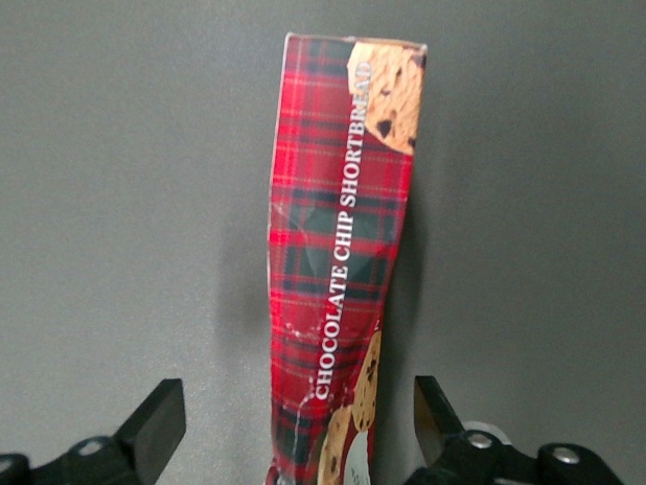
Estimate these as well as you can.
<question>What distance separates the box near (340,255) from the spot at (231,388) in mm? Number only.</question>
<answer>121</answer>
